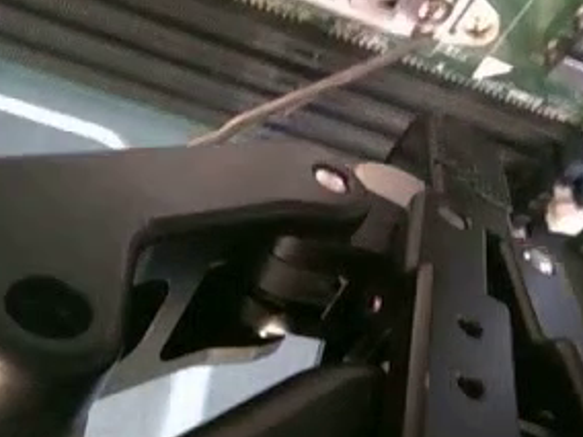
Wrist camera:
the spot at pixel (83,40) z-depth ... 18 cm
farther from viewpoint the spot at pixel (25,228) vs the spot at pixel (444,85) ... the spot at pixel (444,85)
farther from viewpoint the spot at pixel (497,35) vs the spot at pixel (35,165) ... the spot at pixel (497,35)
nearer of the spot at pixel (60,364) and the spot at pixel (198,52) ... the spot at pixel (60,364)
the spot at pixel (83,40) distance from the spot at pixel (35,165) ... 10 cm
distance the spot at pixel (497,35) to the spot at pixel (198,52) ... 6 cm
